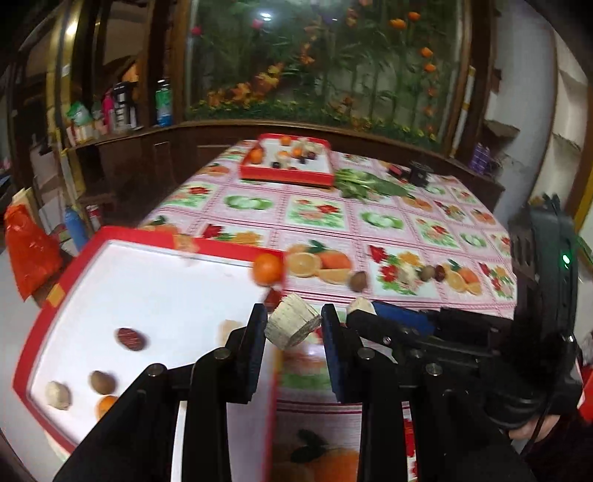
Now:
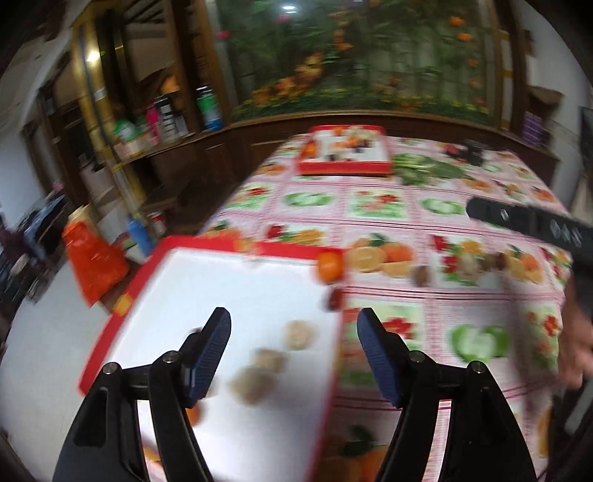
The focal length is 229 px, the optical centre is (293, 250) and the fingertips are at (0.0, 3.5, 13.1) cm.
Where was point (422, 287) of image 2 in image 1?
[359, 294]
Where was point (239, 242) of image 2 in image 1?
[175, 238]
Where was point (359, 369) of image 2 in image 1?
[298, 373]
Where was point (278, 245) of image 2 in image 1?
[217, 243]
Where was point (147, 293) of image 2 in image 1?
[79, 286]
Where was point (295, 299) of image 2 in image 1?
[229, 299]
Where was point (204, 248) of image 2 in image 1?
[139, 243]
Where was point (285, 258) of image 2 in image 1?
[221, 257]
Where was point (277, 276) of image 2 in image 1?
[212, 275]
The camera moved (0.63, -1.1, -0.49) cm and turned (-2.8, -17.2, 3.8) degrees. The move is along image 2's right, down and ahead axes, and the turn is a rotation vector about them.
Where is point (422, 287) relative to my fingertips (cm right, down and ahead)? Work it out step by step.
Match in image 1: (359, 294)
Lens distortion: too large to triangulate
Depth by eye ≈ 23.0 cm
Right of the camera ≈ 14.8 cm
Down from the camera ≈ 4.2 cm
From the fingertips = (right, down, depth) - fingertips = (14.8, 4.2, 23.0) - (0.0, 3.5, 13.1) = (14.8, 0.7, 9.9) cm
Between the fingers? no
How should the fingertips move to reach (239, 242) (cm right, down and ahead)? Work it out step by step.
Match in image 1: (175, 238)
Lens distortion: too large to triangulate
Depth by eye ≈ 28.1 cm
Right of the camera ≈ -6.8 cm
Down from the camera ≈ -1.1 cm
From the fingertips = (right, down, depth) - fingertips = (-6.8, -1.1, 28.1) - (0.0, 3.5, 13.1) = (-6.8, -4.6, 15.0) cm
Between the fingers? no
